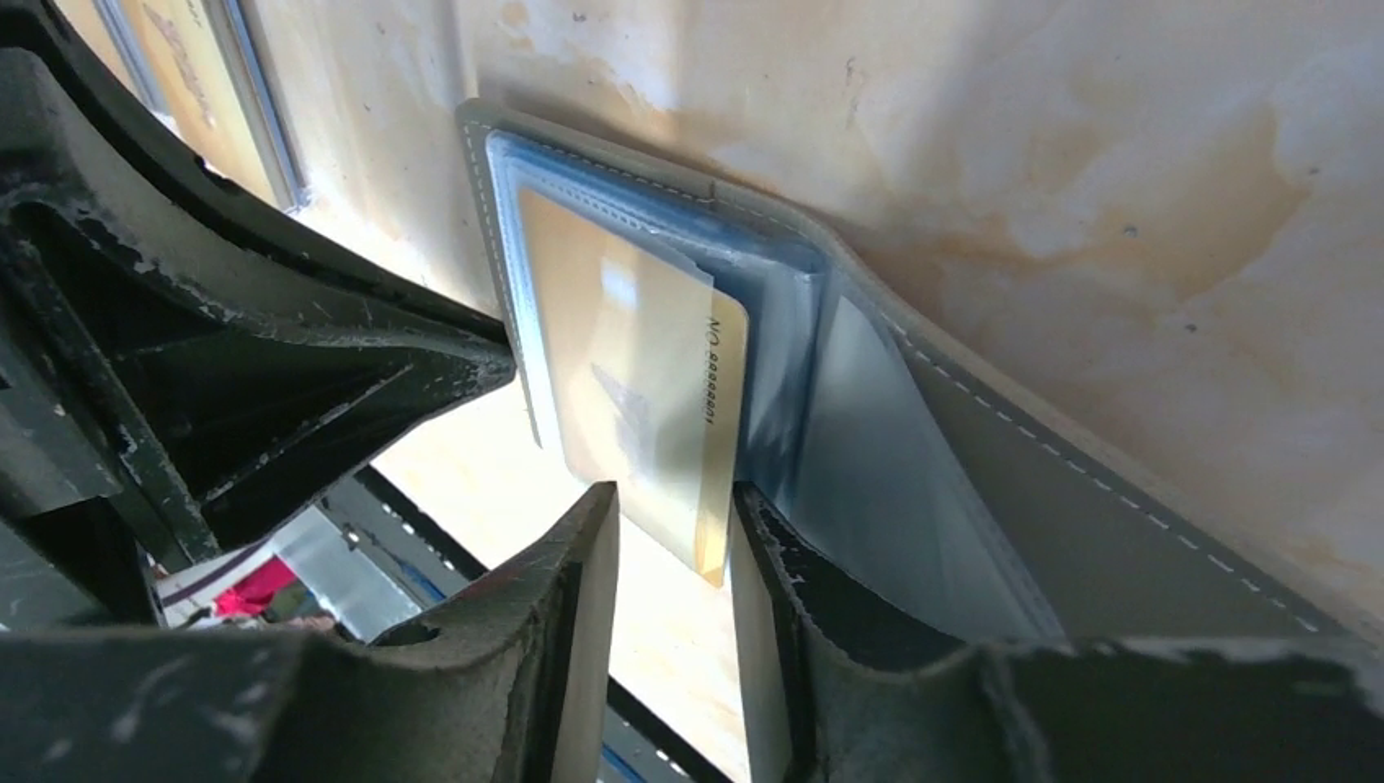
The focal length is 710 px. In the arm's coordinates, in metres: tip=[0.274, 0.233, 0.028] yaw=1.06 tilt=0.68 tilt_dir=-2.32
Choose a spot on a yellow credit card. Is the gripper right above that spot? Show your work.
Yellow credit card: at (637, 384)
Spot straight below the gripper: (675, 491)
Offset right in the picture ~ -0.009 m
Offset up in the picture ~ 0.025 m
Picture right, in the arm's axes = (cos(yaw), sin(yaw)) = (cos(1.06), sin(1.06)) = (0.489, 0.872)
Picture up, in the arm's axes = (-sin(yaw), cos(yaw)) = (-0.872, 0.489)
Move = offset right * picture right + offset up * picture up = -0.009 * (0.489, 0.872) + 0.025 * (-0.872, 0.489) = (-0.026, 0.004) m
New position = tip + move = (0.274, 0.233) + (-0.026, 0.004) = (0.248, 0.237) m
Distance to move = sqrt((-0.026)**2 + 0.004**2) = 0.026 m
Lined up (within 0.02 m)? 0.026 >= 0.02, so no
